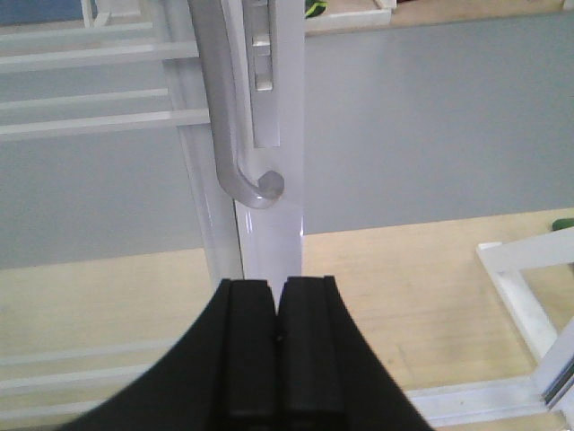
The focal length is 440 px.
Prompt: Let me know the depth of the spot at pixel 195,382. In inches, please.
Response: 3.0 inches.

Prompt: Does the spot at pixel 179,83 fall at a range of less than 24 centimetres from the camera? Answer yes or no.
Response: No.

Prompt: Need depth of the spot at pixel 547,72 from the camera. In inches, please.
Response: 83.4 inches.

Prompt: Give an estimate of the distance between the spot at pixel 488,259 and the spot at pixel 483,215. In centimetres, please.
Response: 23.6 centimetres.

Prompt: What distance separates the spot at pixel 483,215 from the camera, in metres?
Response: 1.464 metres.

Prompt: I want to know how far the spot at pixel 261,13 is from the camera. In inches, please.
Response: 14.3 inches.

